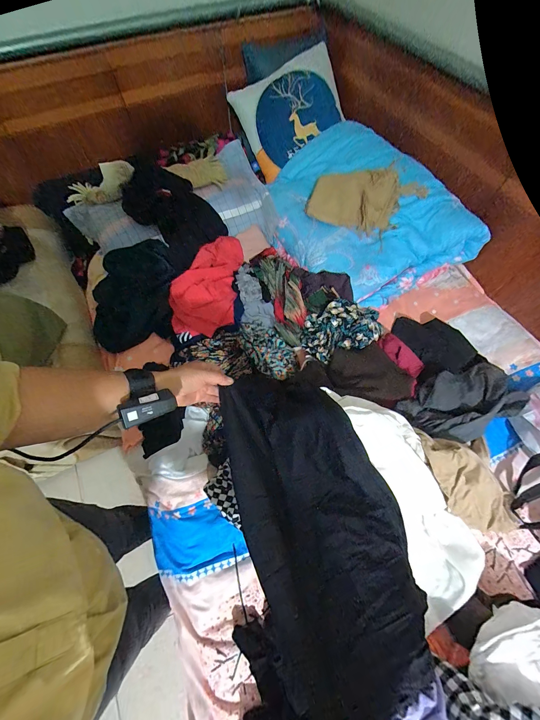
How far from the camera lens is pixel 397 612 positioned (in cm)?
45.7

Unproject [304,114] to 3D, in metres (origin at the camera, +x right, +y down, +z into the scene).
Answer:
(0.115, -0.806, 0.930)

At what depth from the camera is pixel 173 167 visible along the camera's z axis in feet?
3.059

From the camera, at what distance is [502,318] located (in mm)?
817

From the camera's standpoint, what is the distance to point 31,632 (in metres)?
0.203

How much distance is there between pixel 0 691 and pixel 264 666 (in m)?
0.480

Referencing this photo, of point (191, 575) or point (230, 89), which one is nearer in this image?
point (191, 575)

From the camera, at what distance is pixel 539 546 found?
0.608 metres

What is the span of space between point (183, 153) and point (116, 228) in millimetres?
338

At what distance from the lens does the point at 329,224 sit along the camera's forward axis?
833 mm

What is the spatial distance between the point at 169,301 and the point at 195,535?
0.625 meters

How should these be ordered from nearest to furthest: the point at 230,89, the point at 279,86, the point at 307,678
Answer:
the point at 307,678 < the point at 279,86 < the point at 230,89

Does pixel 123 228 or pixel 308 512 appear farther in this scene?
pixel 123 228

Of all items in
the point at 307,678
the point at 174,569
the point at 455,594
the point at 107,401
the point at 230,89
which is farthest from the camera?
the point at 230,89

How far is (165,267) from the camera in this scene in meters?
0.901

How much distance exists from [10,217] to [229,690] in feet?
5.048

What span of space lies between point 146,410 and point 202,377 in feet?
0.346

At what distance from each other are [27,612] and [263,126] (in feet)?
3.793

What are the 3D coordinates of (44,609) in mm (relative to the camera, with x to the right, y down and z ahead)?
(-171, 189, 215)

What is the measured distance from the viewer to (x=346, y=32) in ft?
2.897

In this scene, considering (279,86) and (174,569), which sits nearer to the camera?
(174,569)

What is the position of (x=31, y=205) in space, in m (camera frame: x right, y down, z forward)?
(-0.877, -0.565, 1.039)

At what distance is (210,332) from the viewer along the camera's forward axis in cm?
83.1
